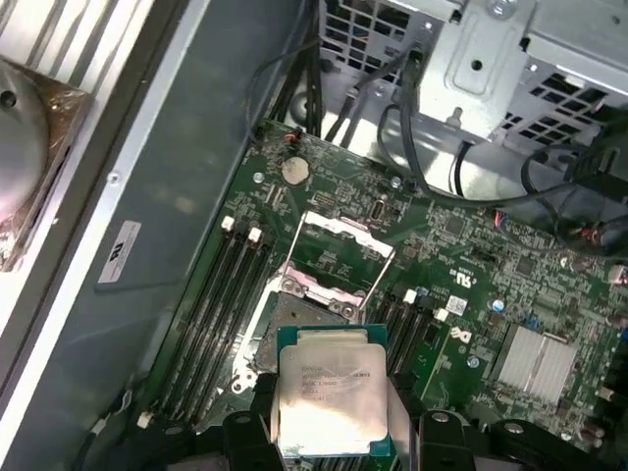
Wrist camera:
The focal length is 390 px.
estimated 3D distance, point [256, 421] to the cpu cover near [348, 227] (cm): 19.0
point [256, 421] observed depth (cm): 10.8
how much farther point [373, 222] is than point [495, 447] (cm): 17.7
measured depth of the cpu cover near [348, 227] (cm): 28.4
spatial distance point [373, 222] to point [235, 398] (cm): 16.1
point [289, 184] z-depth (cm): 28.7
